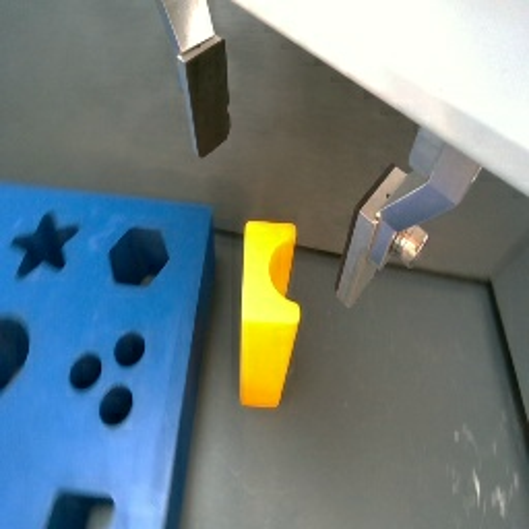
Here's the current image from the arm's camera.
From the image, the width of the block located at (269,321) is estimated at 2.7 cm.
